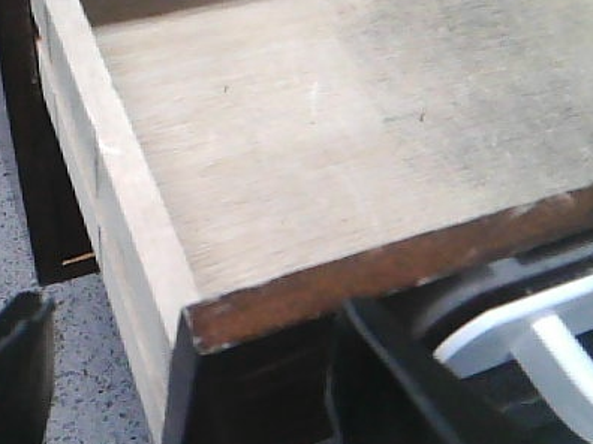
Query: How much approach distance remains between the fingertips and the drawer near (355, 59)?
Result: 175 mm along the approach axis.
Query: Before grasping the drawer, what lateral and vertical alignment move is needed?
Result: Shift 62 mm to the right and 2 mm up.
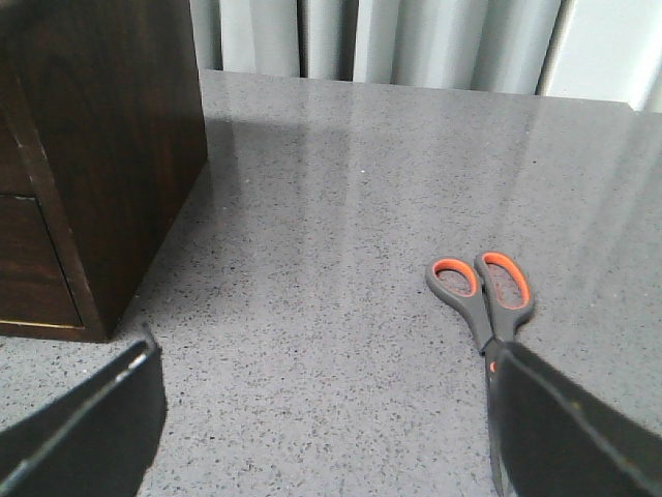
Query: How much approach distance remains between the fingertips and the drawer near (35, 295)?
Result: 183 mm along the approach axis.
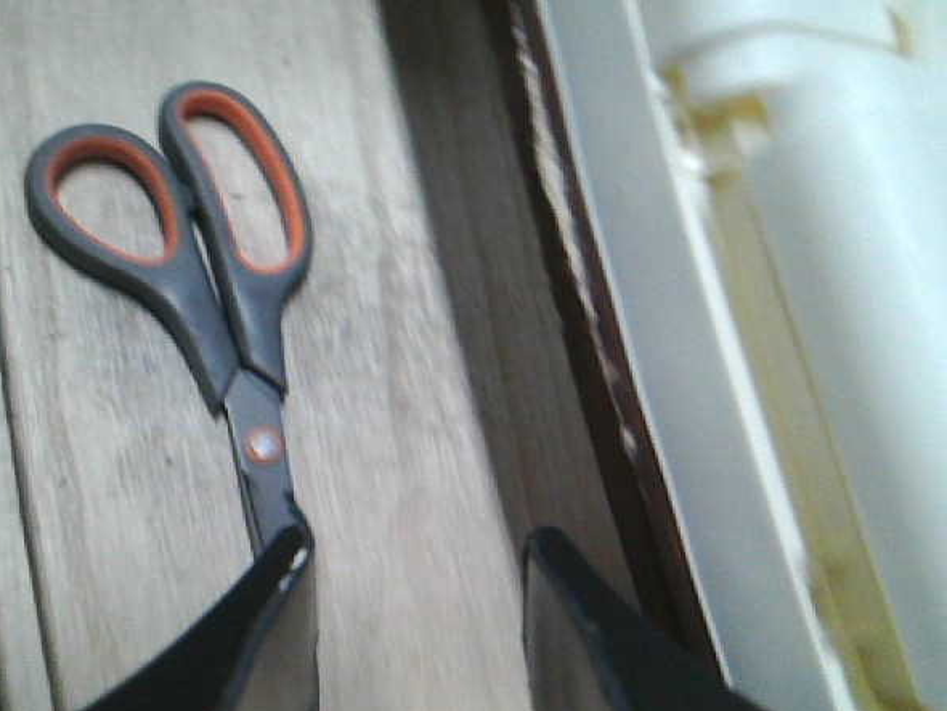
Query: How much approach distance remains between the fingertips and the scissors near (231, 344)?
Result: 122 mm along the approach axis.
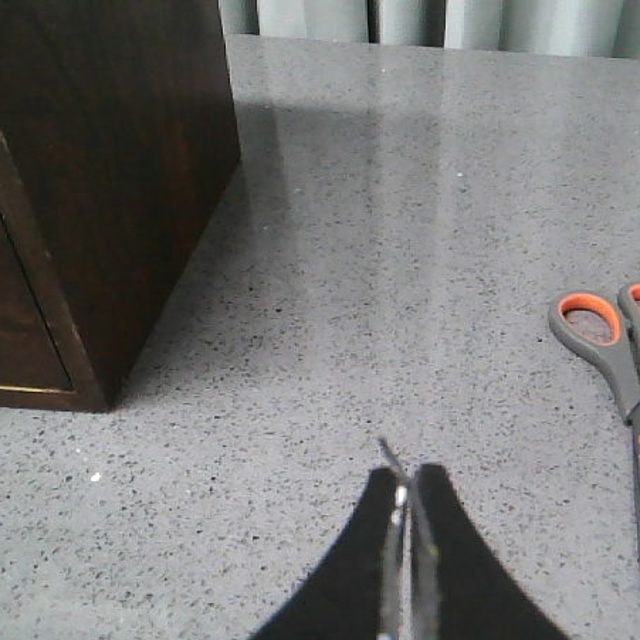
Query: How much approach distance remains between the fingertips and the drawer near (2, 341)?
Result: 187 mm along the approach axis.
